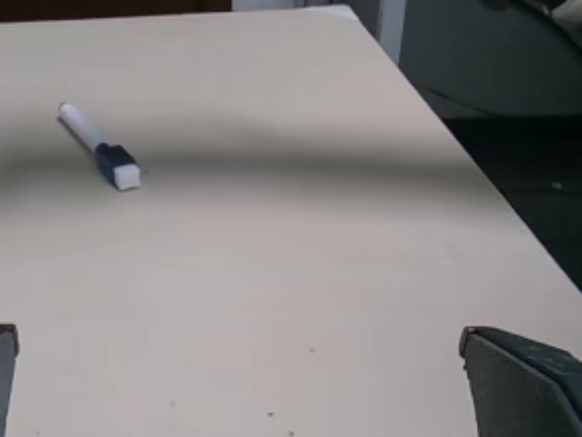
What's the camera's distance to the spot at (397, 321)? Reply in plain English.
From the viewpoint of this photo, the spot at (397, 321) is 303 mm away.

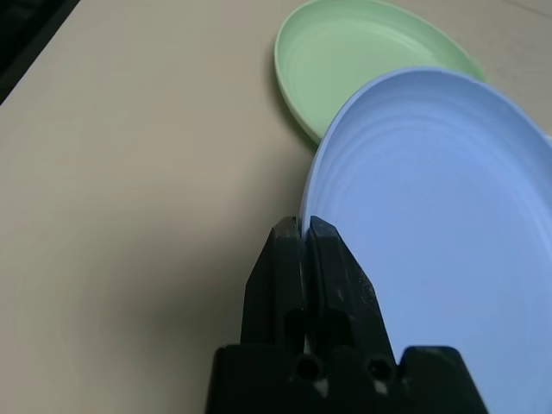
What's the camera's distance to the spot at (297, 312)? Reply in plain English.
From the viewpoint of this photo, the spot at (297, 312) is 79 mm away.

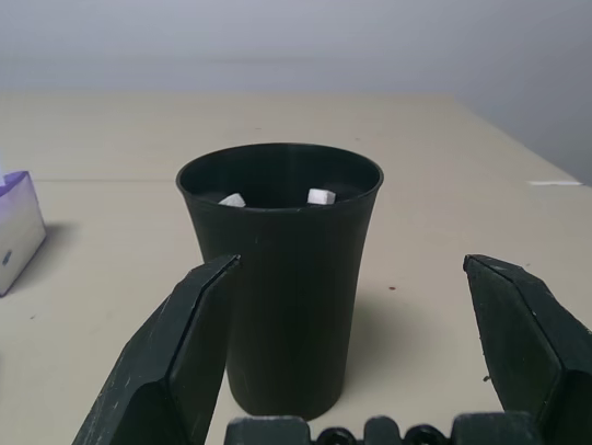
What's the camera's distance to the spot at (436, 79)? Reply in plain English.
From the viewpoint of this photo, the spot at (436, 79) is 1138 mm away.

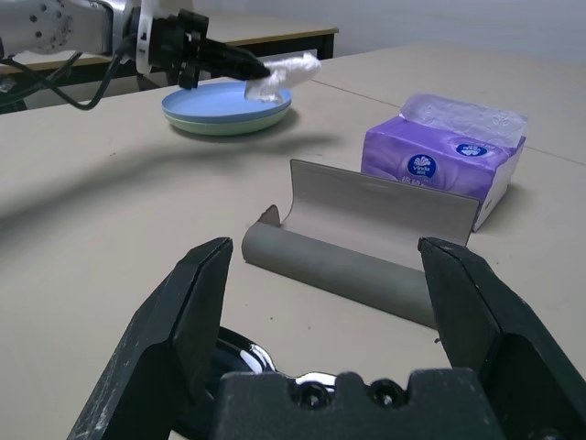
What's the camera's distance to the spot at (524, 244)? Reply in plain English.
From the viewpoint of this photo, the spot at (524, 244) is 311 mm away.

